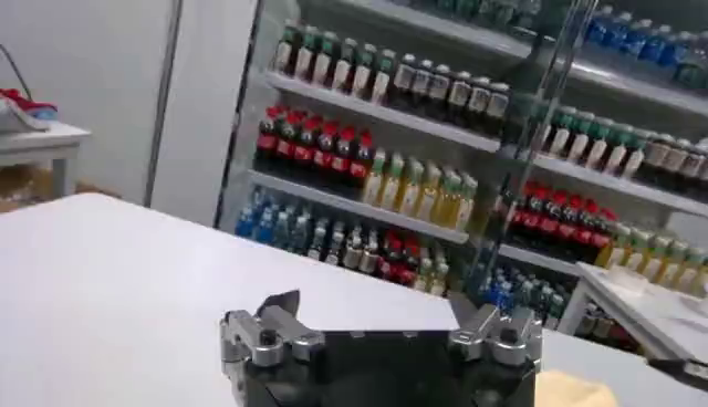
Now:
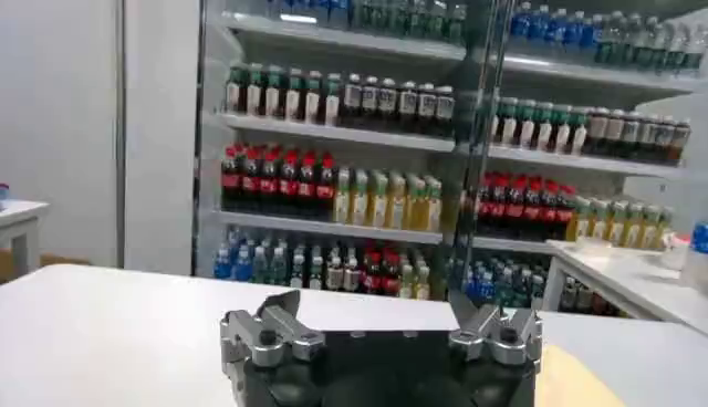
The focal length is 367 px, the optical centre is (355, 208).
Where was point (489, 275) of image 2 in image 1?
[508, 285]
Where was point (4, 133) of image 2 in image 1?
[60, 57]
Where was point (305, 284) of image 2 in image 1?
[322, 258]
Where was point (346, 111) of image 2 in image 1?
[395, 91]
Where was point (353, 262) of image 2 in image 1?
[373, 245]
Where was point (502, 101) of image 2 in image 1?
[559, 109]
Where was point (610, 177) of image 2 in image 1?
[656, 209]
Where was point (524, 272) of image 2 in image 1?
[545, 289]
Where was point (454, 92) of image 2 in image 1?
[509, 91]
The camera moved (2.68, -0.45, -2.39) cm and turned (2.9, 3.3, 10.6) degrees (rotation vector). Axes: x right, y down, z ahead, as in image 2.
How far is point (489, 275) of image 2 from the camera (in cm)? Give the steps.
Same point in image 1: (508, 285)
Lens distortion: small
Corrected for the turn = (508, 285) rotated by (-2.9, -3.3, -10.6) degrees = (498, 275)
Disparity in x = 498 - 489 = 9 px, too small to triangulate
Depth: about 149.9 cm
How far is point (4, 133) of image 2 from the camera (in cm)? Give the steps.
Same point in image 1: (60, 57)
Lens distortion: small
Corrected for the turn = (60, 57) rotated by (-2.9, -3.3, -10.6) degrees = (6, 131)
Disparity in x = 6 - 4 = 2 px, too small to triangulate
Depth: about 190.4 cm
